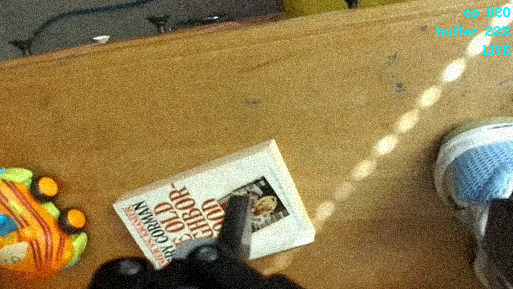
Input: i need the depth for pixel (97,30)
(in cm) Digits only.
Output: 124.2
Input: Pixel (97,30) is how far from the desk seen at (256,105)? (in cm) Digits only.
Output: 98.4
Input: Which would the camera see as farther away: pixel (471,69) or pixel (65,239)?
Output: pixel (65,239)
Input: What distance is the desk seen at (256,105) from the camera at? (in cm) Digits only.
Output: 40.1
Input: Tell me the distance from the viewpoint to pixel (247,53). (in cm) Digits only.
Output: 38.8
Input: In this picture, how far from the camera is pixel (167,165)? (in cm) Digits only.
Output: 44.5
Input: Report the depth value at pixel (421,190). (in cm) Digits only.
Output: 39.3
